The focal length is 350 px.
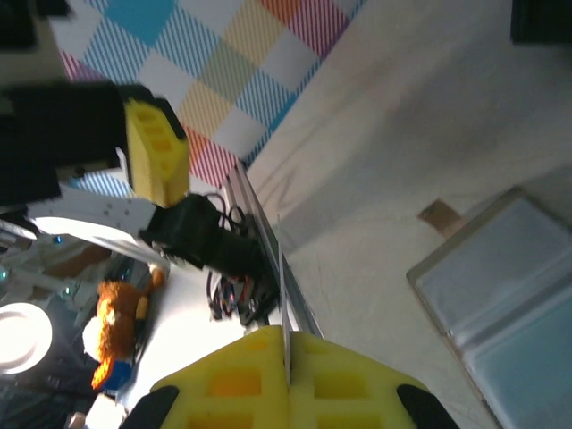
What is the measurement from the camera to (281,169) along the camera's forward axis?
575 millimetres

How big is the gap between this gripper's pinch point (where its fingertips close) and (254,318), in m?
0.356

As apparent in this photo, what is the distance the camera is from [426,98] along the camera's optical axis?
0.367 meters

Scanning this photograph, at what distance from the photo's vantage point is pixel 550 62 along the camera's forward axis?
272 millimetres

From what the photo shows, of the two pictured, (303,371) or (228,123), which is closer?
(303,371)

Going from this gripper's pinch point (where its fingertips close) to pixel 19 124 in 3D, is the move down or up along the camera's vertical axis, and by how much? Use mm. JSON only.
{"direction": "up", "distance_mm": 84}

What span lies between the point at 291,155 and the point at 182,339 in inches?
13.98

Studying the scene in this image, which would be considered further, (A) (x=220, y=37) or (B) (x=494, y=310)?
(A) (x=220, y=37)

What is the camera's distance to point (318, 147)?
0.505m

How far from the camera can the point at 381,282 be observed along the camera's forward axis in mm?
309

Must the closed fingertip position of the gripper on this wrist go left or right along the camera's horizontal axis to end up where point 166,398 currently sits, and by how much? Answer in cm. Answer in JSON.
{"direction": "left", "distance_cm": 2.1}

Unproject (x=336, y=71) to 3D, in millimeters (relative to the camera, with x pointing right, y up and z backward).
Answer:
(89, 236, -571)

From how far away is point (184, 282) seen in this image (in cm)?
69.6

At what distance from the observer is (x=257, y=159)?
0.676 m

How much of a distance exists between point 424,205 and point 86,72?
2.014ft

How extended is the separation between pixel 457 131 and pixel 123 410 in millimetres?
692

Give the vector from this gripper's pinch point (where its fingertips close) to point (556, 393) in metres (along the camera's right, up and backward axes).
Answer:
(0.137, -0.055, -0.084)

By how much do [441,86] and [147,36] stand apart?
0.504 metres

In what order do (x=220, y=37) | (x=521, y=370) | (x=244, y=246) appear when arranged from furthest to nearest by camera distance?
(x=220, y=37) → (x=244, y=246) → (x=521, y=370)

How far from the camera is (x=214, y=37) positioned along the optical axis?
2.087 ft

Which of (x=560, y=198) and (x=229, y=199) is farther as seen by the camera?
(x=229, y=199)

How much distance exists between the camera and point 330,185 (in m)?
0.440

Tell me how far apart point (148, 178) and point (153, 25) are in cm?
53.4

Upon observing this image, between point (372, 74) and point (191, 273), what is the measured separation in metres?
0.477

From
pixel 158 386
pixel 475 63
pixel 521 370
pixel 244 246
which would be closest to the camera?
pixel 158 386

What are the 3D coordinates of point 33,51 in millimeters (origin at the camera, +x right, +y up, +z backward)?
(-127, 84, -178)

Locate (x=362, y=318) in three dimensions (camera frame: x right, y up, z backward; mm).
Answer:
(71, -90, -308)
